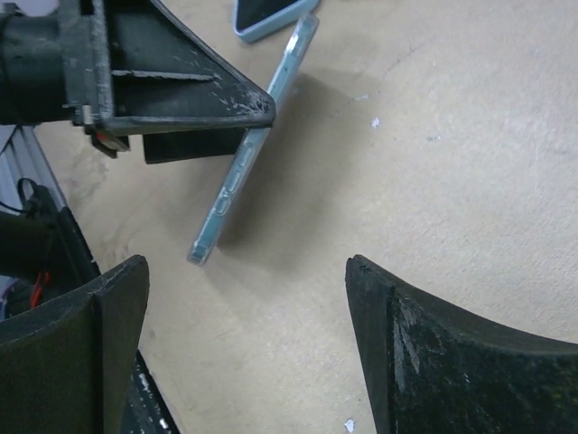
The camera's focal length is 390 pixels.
> How far would the fingers have to move in a straight line to touch the blue case located at (256, 26)? Answer in a sentence.
Distance is 228 millimetres.
